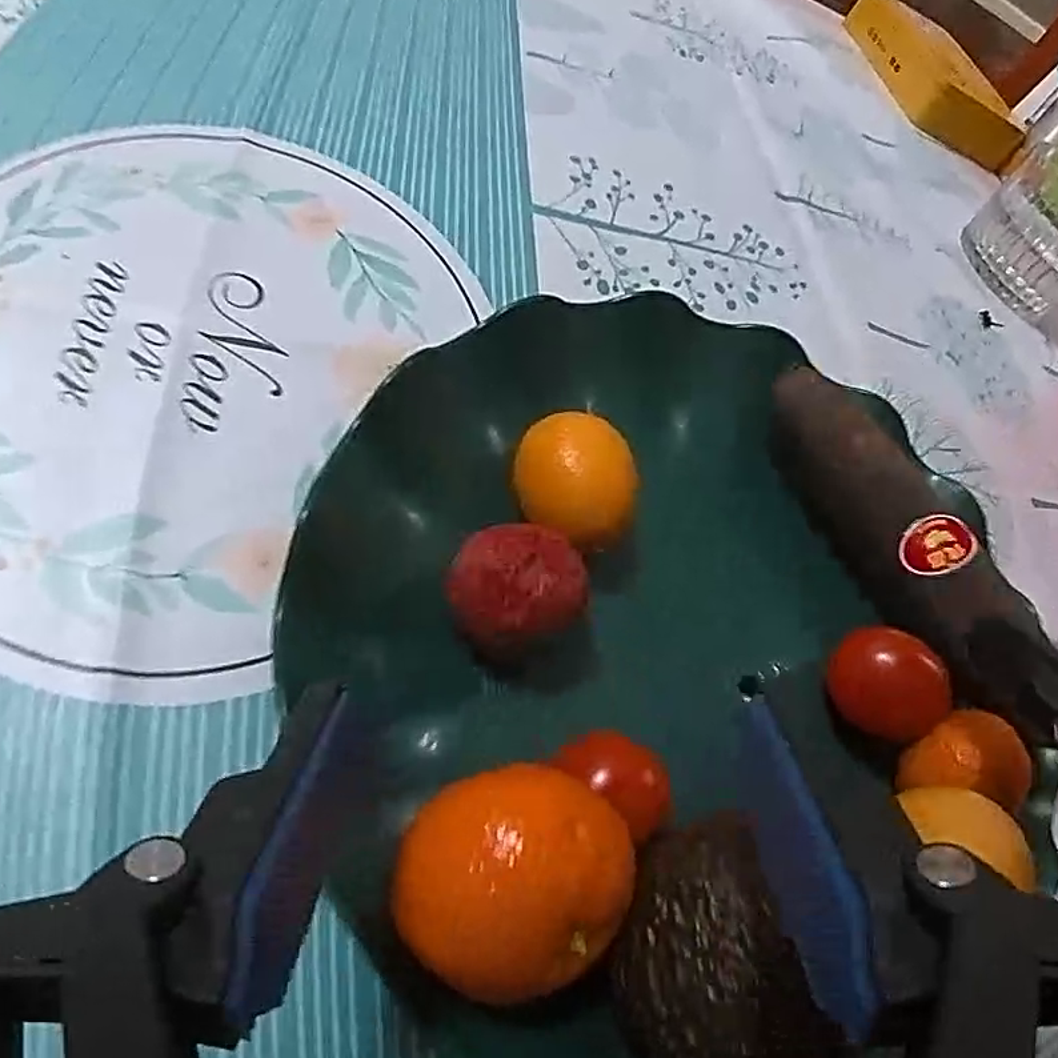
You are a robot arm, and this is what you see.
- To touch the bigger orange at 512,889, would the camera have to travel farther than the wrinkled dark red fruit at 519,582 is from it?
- No
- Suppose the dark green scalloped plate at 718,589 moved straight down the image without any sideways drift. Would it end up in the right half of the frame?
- Yes
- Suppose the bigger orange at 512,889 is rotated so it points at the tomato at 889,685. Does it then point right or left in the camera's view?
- Right
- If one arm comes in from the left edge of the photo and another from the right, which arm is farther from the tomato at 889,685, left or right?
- Left
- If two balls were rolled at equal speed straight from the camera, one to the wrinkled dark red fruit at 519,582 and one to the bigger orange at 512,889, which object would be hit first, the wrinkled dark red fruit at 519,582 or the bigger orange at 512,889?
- The bigger orange
